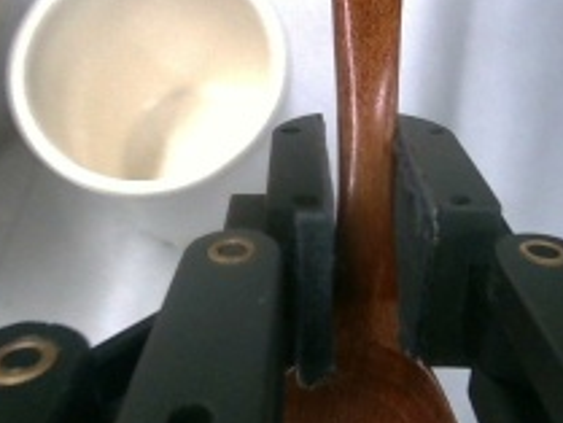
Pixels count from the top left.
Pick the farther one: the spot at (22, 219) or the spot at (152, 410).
The spot at (22, 219)

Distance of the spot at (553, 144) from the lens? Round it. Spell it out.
Twenty centimetres

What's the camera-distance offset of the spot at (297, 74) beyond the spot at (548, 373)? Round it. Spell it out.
Fifteen centimetres

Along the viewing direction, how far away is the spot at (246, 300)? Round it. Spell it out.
Seven centimetres

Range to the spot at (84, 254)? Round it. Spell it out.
Twenty centimetres

